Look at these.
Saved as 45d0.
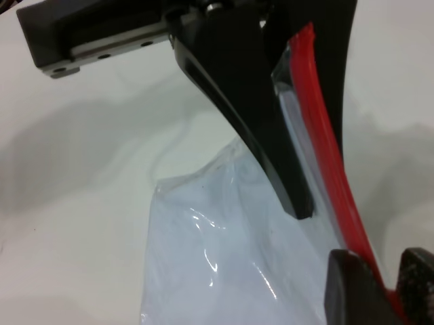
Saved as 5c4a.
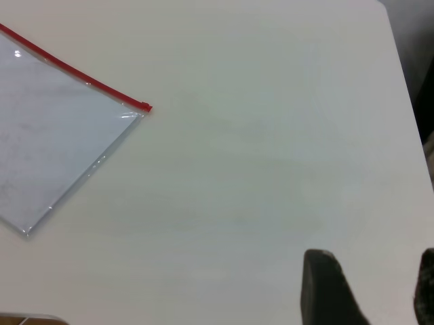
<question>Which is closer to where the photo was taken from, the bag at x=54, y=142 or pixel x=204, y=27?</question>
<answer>the bag at x=54, y=142</answer>
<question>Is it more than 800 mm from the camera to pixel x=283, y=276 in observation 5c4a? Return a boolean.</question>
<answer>false</answer>
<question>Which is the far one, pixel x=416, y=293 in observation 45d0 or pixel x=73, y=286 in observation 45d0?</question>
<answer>pixel x=73, y=286 in observation 45d0</answer>
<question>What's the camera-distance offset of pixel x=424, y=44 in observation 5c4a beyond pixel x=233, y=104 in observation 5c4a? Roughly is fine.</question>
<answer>about 436 mm</answer>
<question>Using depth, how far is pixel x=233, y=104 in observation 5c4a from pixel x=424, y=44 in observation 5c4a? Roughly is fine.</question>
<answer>about 693 mm</answer>
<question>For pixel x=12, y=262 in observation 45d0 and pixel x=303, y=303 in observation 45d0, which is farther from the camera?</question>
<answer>pixel x=12, y=262 in observation 45d0</answer>
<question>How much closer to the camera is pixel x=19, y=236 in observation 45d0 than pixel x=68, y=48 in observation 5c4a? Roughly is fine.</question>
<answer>272 mm</answer>
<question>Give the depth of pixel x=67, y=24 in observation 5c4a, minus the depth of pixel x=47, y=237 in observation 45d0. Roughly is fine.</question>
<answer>314 mm</answer>
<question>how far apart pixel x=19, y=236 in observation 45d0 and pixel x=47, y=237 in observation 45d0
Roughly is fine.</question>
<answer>about 33 mm</answer>
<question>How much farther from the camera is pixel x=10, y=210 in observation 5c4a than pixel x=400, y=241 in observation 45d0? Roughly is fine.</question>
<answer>259 mm</answer>
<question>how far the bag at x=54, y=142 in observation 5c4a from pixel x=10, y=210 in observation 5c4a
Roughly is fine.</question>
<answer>about 104 mm</answer>
